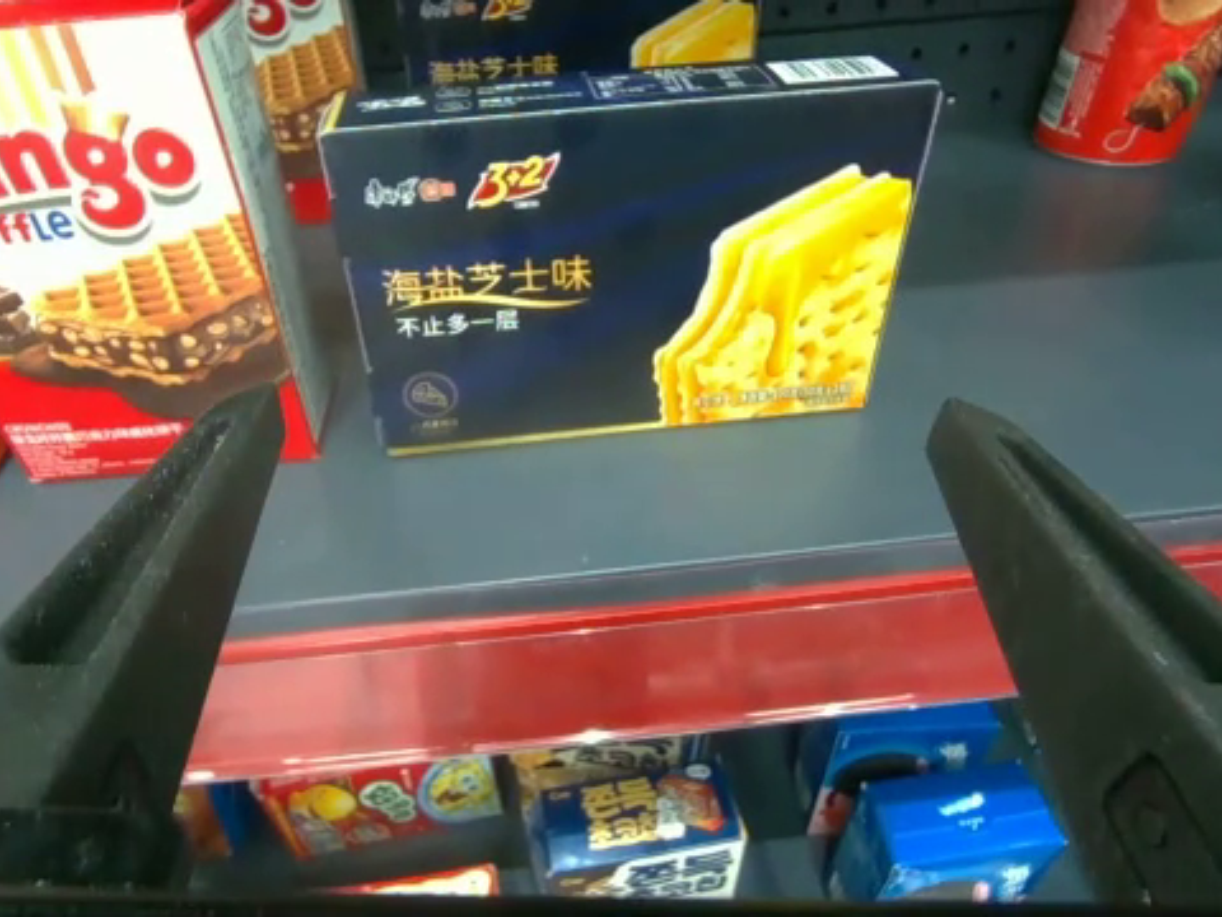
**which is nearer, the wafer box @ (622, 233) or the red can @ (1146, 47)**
The wafer box

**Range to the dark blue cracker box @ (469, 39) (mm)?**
349 mm

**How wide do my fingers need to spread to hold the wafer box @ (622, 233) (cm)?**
9.8 cm

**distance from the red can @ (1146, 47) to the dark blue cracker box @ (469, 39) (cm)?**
28.8 cm

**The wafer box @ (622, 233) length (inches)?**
5.8 in

